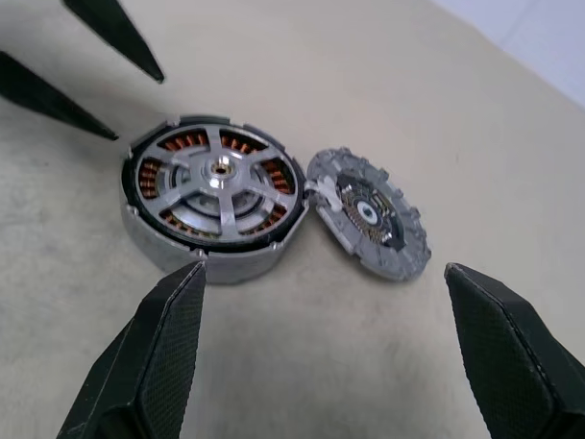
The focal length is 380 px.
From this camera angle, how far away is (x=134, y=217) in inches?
6.02

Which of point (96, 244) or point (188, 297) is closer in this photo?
point (188, 297)

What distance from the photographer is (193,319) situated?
3.59 inches

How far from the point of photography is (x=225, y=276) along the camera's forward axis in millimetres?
167

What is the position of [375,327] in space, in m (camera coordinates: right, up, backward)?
(0.039, -0.051, -0.178)

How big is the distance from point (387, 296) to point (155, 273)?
0.113m

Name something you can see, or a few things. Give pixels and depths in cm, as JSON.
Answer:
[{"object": "spoked rotor", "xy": [222, 182], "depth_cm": 17.3}, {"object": "lid", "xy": [370, 213], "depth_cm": 21.7}]

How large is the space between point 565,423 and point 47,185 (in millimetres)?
199

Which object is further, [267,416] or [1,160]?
[1,160]

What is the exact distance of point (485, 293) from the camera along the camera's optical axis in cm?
8.4

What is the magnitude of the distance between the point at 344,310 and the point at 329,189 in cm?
6.4

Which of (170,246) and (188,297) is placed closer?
(188,297)

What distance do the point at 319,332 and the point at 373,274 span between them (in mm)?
50

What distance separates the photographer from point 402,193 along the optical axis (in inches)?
9.40

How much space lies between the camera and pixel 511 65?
506mm

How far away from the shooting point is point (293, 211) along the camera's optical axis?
0.589 ft

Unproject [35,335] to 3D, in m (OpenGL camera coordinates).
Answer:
(-0.092, -0.042, -0.131)

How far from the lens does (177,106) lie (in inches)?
9.06
